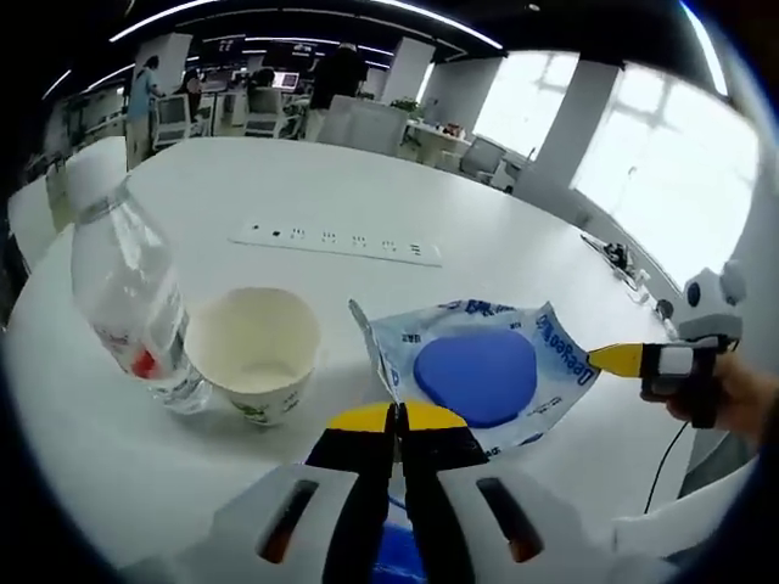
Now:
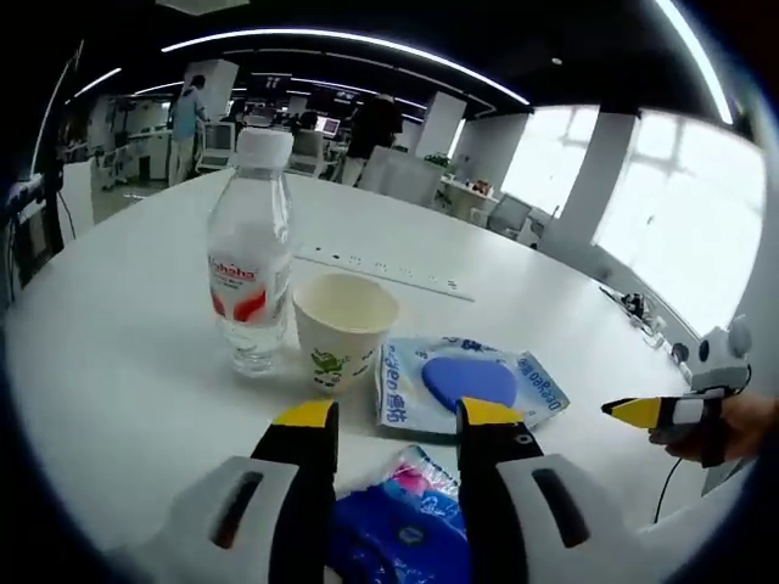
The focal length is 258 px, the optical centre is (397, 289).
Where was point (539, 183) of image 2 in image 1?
[514, 125]
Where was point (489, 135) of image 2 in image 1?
[460, 79]
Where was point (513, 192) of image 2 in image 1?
[485, 135]
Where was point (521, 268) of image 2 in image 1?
[497, 218]
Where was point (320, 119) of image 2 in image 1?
[278, 75]
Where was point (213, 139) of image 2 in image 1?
[167, 114]
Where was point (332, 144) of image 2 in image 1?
[293, 97]
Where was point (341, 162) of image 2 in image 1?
[303, 115]
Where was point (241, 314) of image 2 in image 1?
[141, 373]
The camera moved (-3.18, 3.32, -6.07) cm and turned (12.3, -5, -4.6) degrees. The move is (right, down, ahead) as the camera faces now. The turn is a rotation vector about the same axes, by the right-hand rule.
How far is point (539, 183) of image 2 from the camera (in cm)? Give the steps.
Match in image 1: (514, 125)
Lens distortion: too large to triangulate
Estimated depth ≈ 302.5 cm
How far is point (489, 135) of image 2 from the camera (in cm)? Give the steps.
Match in image 1: (460, 79)
Lens distortion: too large to triangulate
Estimated depth ≈ 449.8 cm
